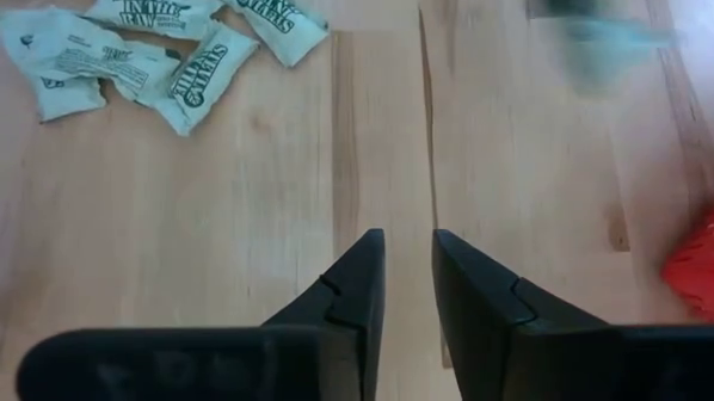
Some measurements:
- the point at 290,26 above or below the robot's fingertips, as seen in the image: above
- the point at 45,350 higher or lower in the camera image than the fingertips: lower
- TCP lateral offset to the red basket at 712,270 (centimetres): 11 to the right
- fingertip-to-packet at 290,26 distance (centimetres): 12
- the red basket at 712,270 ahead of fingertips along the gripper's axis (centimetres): 2
